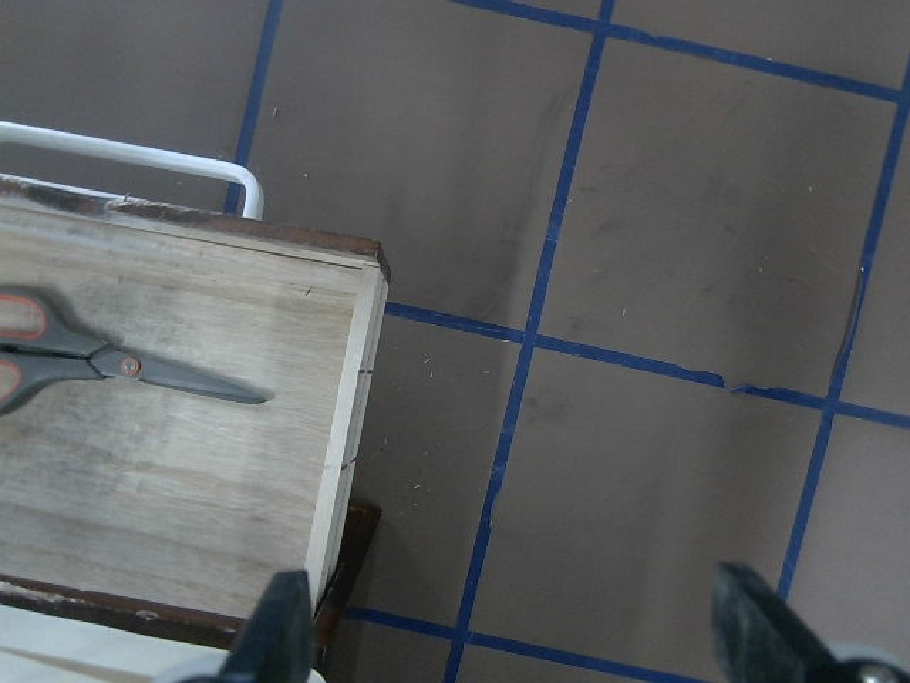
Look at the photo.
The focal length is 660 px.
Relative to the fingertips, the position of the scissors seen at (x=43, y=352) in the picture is higher.
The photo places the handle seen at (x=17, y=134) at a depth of 364 mm.
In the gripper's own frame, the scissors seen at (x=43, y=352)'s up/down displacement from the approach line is 29 mm up.
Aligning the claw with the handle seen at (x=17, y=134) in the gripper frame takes 258 mm left and 152 mm up.
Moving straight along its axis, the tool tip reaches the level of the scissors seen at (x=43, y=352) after 226 mm.
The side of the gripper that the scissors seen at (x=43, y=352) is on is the left.
